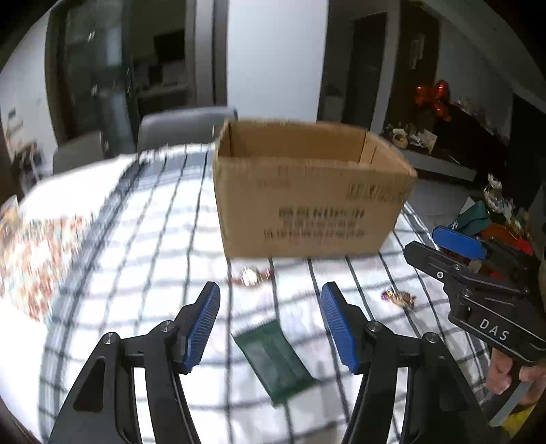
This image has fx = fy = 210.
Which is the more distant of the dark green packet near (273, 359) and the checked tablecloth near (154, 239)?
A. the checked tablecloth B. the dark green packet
A. the checked tablecloth
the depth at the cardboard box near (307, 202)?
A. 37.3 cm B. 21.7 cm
B. 21.7 cm
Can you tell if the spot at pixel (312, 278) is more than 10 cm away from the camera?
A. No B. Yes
B. Yes
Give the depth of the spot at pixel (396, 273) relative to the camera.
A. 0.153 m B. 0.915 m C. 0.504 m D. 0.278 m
D. 0.278 m
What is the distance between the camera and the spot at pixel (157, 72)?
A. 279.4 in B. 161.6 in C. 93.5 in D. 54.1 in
C. 93.5 in
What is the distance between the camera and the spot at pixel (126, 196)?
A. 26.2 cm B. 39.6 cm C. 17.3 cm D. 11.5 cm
B. 39.6 cm
